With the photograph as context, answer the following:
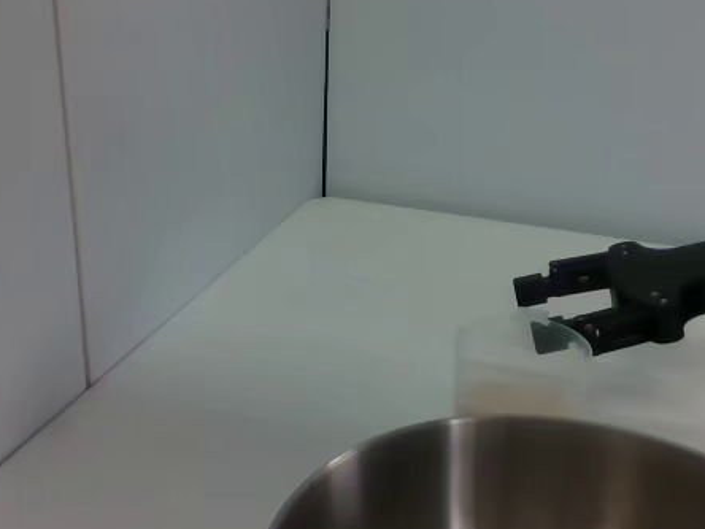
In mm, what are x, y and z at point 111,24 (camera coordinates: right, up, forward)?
(-138, 138, 549)

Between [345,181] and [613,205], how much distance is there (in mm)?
245

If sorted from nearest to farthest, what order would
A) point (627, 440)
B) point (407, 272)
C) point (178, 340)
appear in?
1. point (627, 440)
2. point (178, 340)
3. point (407, 272)

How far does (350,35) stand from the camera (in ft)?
2.850

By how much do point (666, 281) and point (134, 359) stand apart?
333 mm

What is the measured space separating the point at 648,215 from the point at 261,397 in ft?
1.370

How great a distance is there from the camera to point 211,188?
712mm

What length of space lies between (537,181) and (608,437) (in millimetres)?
479

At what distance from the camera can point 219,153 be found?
2.338 ft

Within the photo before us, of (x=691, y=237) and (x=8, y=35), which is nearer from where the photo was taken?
(x=8, y=35)

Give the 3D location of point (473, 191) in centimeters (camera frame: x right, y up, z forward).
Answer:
(11.1, 6.7, 89.0)

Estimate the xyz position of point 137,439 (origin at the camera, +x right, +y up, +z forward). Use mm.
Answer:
(-124, -101, 553)

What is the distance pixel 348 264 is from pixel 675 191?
0.933 ft

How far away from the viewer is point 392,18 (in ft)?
2.790

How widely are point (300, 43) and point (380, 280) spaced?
0.723 ft

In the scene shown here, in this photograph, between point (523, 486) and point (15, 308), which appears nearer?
point (523, 486)

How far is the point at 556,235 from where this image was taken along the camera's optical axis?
850 millimetres

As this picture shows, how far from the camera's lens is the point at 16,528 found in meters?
0.480

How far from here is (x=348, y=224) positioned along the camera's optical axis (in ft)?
2.829

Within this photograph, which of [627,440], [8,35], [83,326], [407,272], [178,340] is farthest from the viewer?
[407,272]

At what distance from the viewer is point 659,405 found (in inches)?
23.85

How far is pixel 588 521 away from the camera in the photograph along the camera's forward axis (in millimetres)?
416

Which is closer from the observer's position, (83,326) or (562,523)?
(562,523)
